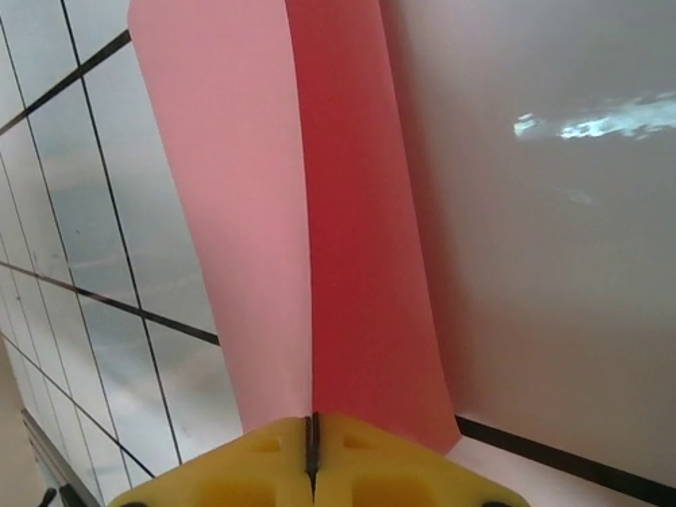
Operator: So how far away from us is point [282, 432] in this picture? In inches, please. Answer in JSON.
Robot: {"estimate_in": 3.2}
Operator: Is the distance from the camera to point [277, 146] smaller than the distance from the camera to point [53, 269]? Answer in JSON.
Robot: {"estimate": true}
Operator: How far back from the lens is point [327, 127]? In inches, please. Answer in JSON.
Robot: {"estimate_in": 3.4}
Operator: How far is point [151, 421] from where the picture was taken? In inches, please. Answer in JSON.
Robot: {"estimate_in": 9.9}
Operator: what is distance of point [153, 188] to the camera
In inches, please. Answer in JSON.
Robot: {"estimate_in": 7.0}
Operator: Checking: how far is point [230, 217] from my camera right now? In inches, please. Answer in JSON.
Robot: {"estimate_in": 5.2}
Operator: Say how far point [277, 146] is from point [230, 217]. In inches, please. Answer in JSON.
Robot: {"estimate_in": 1.2}
